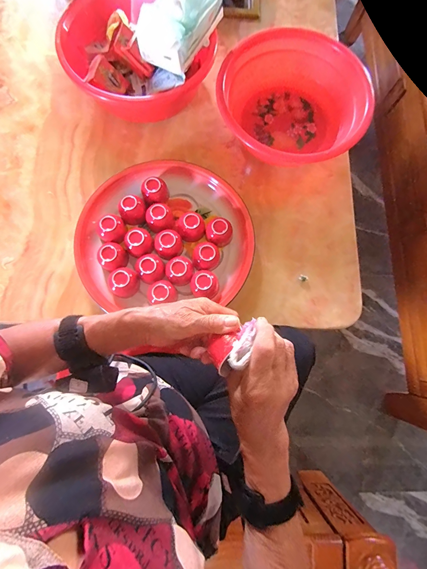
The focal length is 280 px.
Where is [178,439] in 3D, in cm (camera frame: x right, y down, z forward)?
(-4.7, 20.7, 37.8)

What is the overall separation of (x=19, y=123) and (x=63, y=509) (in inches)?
28.93

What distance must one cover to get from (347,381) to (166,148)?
1025 mm

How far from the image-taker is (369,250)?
4.098 feet

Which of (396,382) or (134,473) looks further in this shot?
(396,382)

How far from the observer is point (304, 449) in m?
1.02

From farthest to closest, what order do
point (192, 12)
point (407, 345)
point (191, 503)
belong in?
point (407, 345) > point (192, 12) > point (191, 503)

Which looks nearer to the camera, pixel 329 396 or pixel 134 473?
pixel 134 473

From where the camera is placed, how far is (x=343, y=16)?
1.52m

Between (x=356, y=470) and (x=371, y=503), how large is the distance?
0.367ft

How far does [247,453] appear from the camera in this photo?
302 mm

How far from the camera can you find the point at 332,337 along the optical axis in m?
1.10

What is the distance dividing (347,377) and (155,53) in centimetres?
115.2

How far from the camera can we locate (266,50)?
0.59m

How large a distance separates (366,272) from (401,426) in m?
0.62

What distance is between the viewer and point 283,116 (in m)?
0.64

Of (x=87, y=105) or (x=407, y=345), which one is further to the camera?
(x=407, y=345)

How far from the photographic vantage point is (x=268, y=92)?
63.9 cm

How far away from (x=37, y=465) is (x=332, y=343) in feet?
3.55

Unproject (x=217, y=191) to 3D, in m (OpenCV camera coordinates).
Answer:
(0.008, -0.193, 0.583)

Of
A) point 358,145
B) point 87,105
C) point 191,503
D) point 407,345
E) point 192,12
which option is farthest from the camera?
point 358,145

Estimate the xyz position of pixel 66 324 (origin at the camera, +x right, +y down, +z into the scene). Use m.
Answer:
(-0.177, 0.048, 0.340)

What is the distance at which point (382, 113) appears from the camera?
1.15m
